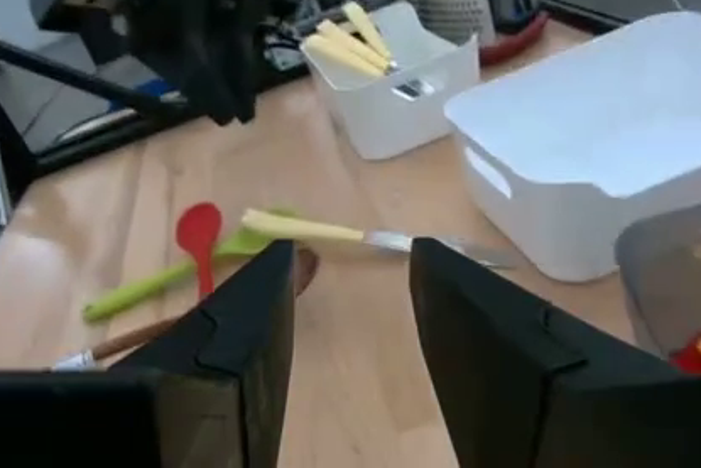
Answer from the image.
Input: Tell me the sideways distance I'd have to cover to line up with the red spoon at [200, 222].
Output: With respect to the gripper tips, the lateral displacement of the red spoon at [200, 222] is 9.7cm left.
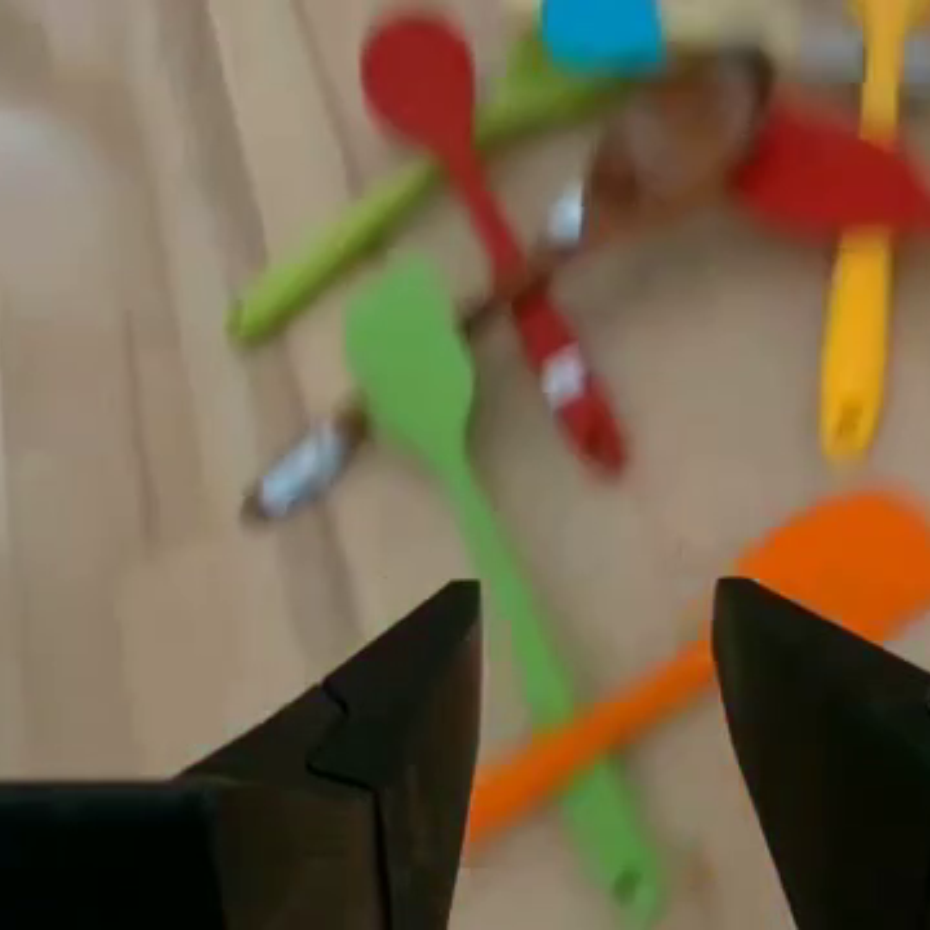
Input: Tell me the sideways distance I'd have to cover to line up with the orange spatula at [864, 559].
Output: With respect to the gripper tips, the lateral displacement of the orange spatula at [864, 559] is 8.2cm right.
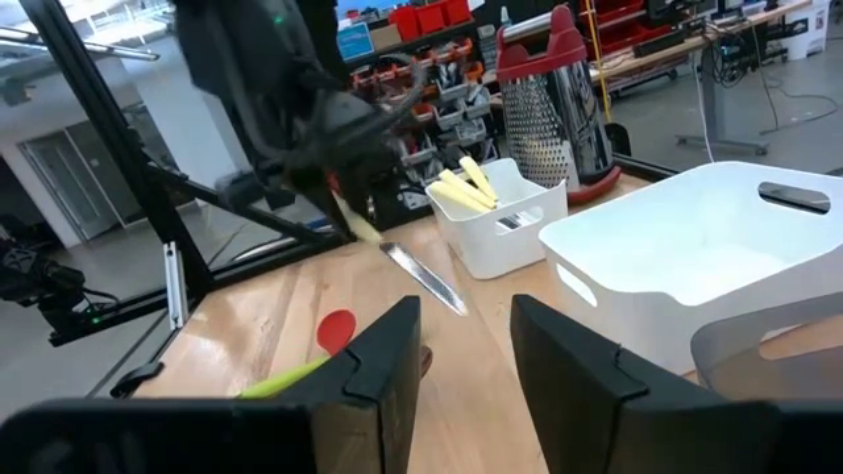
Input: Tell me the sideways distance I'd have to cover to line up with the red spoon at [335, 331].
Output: With respect to the gripper tips, the lateral displacement of the red spoon at [335, 331] is 10.3cm left.
